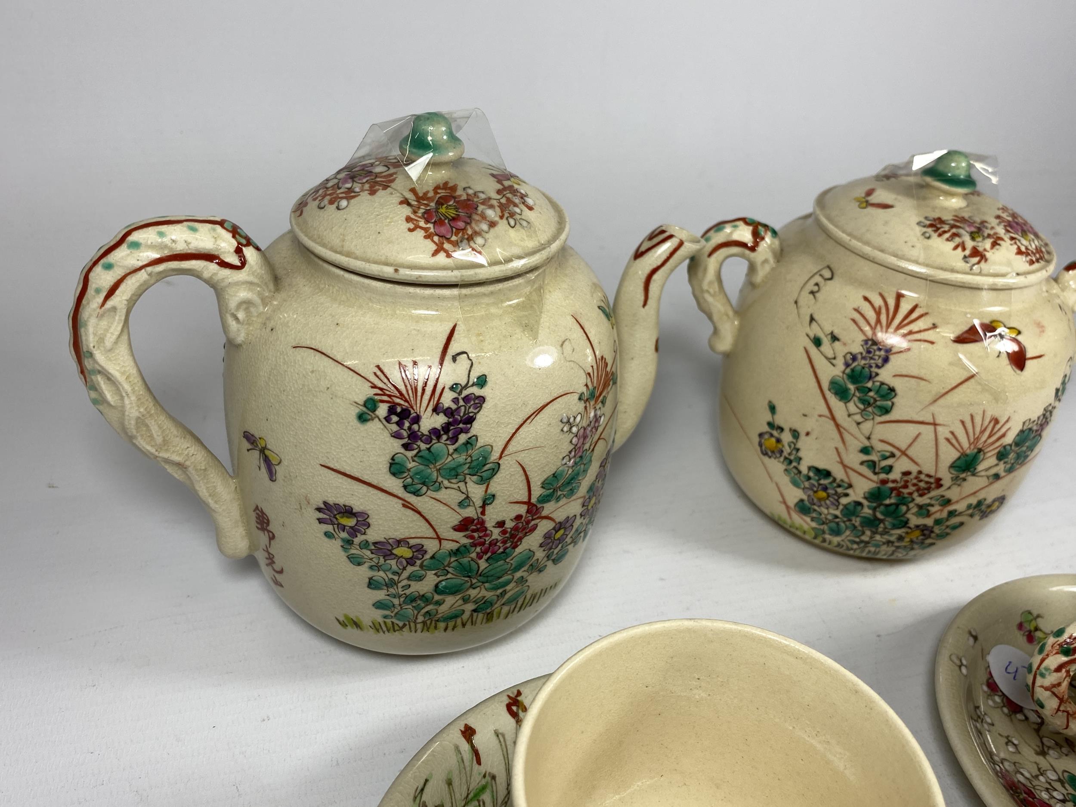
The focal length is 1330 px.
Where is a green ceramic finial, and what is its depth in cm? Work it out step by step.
Position in the image: (431, 139)
Edge pixels: (401, 139), (463, 144)
Size in pixels = √((463 − 401)² + (144 − 139)²) = 62 px
Real size ≈ 1.9 cm
Depth = focal length × real size ÷ size in pixels = 1330 × 1.9 ÷ 62 = 40.8 cm
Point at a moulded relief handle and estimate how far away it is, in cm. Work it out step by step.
Position in the image: (115, 352)
Edge pixels: (157, 220), (228, 555)
Size in pixels = √((228 − 157)² + (555 − 220)²) = 342 px
Real size ≈ 10.5 cm
Depth = focal length × real size ÷ size in pixels = 1330 × 10.5 ÷ 342 = 40.8 cm
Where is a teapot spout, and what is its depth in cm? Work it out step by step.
Position in the image: (644, 319)
Edge pixels: (618, 446), (663, 224)
Size in pixels = √((663 − 618)² + (446 − 224)²) = 227 px
Real size ≈ 8.1 cm
Depth = focal length × real size ÷ size in pixels = 1330 × 8.1 ÷ 227 = 47.5 cm
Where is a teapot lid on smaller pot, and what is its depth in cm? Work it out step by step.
Position in the image: (429, 207)
Edge pixels: (298, 200), (563, 213)
Size in pixels = √((563 − 298)² + (213 − 200)²) = 265 px
Real size ≈ 8.2 cm
Depth = focal length × real size ÷ size in pixels = 1330 × 8.2 ÷ 265 = 41.2 cm
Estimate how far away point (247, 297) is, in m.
0.412
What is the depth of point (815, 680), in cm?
36.5
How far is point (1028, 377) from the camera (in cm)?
46.9
